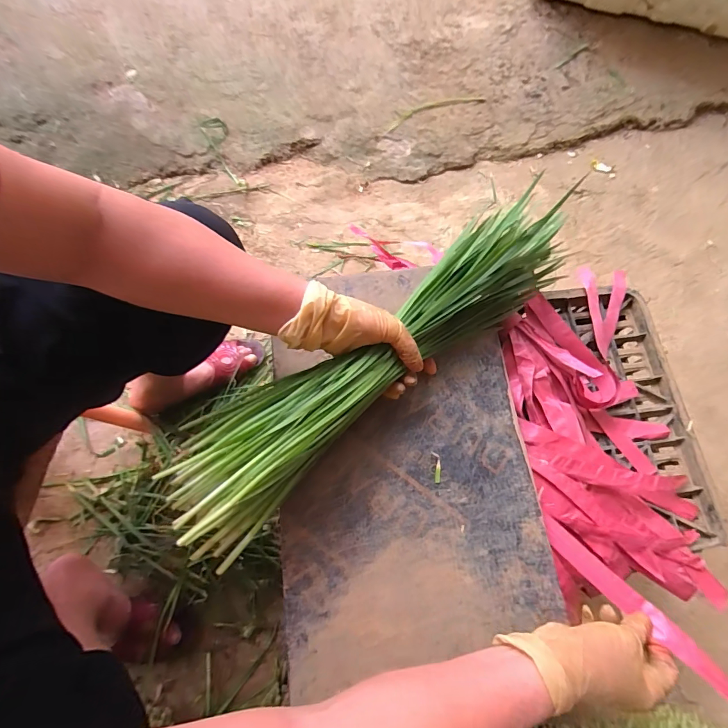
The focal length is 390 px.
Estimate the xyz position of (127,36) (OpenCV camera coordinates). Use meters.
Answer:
(-0.530, -0.734, 0.891)

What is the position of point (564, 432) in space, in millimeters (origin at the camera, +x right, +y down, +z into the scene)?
(218, 74, 428)

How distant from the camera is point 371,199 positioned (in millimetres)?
886

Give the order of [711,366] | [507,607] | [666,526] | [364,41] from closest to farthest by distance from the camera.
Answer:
[507,607] → [666,526] → [711,366] → [364,41]

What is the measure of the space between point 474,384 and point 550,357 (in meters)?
0.100

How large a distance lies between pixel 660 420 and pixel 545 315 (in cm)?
18.5

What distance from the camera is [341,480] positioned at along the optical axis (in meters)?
0.407

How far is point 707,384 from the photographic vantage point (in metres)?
0.805

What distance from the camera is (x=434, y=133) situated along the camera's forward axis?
90.5 centimetres

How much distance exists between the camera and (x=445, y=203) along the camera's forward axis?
0.885 m

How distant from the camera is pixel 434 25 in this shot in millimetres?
940

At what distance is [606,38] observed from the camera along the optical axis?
3.174 ft

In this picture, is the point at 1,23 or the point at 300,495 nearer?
the point at 300,495

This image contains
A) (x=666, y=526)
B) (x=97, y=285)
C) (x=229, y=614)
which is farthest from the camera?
(x=229, y=614)

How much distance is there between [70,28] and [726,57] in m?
1.567

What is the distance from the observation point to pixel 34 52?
83.8 cm

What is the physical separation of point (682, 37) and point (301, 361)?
132.9 cm

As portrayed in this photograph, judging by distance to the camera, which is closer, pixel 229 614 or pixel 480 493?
pixel 480 493

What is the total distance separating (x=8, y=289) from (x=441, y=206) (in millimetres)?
779

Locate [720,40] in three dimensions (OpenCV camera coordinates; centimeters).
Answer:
(90.4, -82.0, 100.3)

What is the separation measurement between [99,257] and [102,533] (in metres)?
0.552

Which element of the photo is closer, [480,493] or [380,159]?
[480,493]

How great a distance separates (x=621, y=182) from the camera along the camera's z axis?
91.5cm
